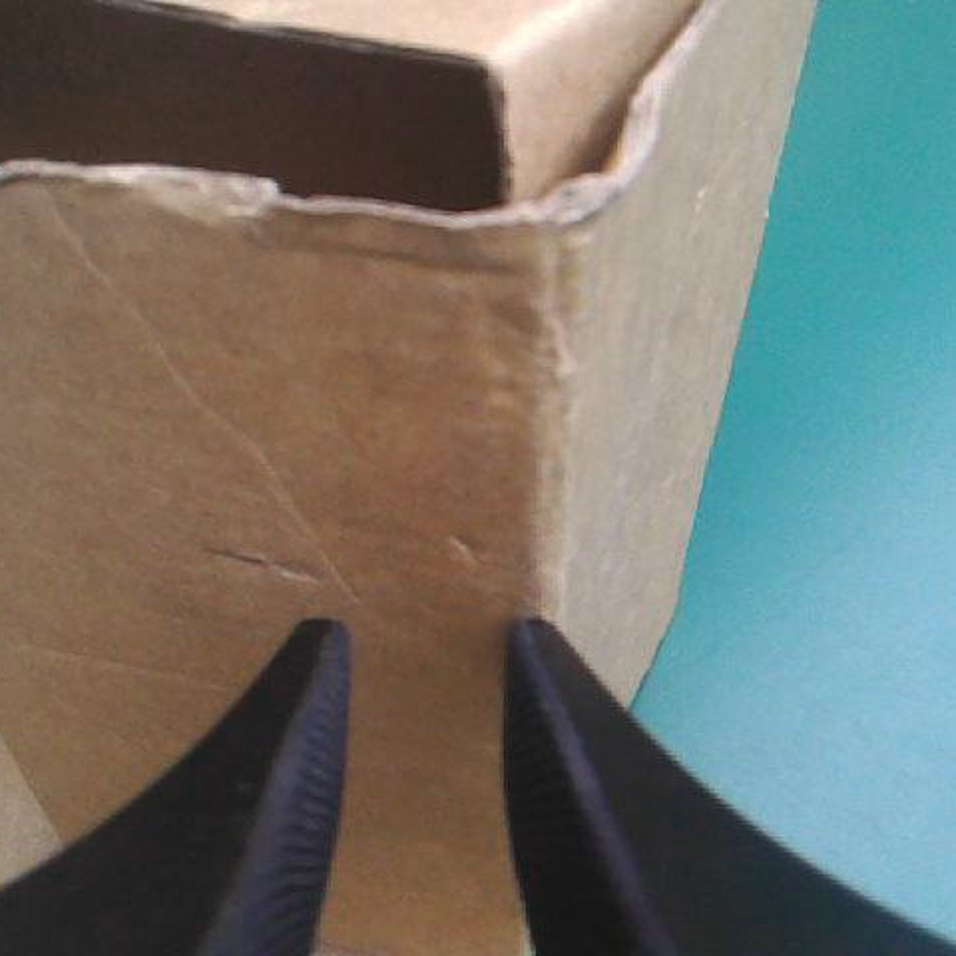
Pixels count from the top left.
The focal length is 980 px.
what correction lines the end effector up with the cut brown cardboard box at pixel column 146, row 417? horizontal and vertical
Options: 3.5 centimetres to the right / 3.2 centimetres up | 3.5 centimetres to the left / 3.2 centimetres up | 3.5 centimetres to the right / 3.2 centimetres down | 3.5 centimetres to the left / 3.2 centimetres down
3.5 centimetres to the left / 3.2 centimetres up
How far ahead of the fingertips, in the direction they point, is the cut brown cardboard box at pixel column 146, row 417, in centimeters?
1.2 centimetres.
